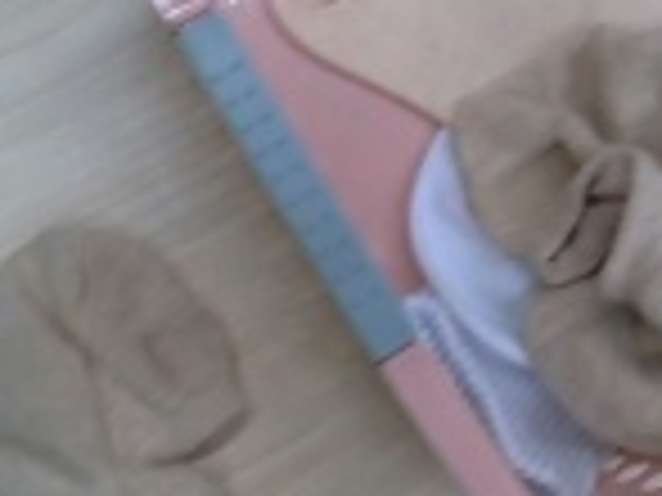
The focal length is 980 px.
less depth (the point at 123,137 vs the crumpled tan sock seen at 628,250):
crumpled tan sock seen at 628,250
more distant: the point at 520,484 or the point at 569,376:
point at 569,376
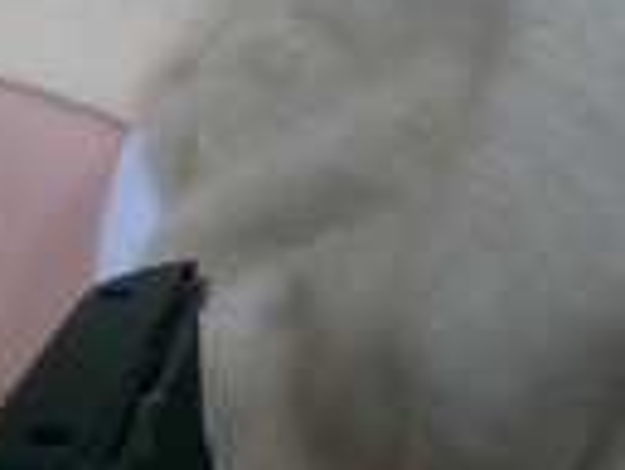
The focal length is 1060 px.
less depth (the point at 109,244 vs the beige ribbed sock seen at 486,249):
beige ribbed sock seen at 486,249
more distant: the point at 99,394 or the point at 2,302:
point at 2,302
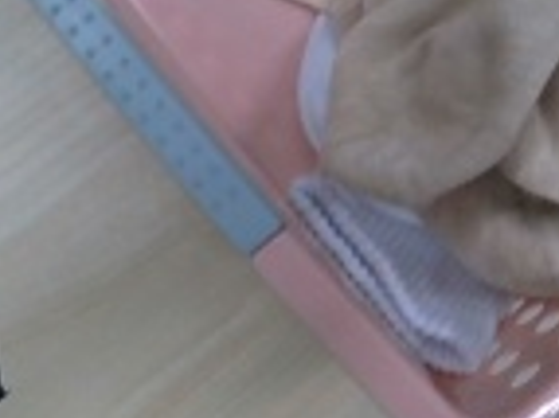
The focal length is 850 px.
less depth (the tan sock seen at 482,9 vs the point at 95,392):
tan sock seen at 482,9
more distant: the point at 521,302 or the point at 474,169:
point at 521,302
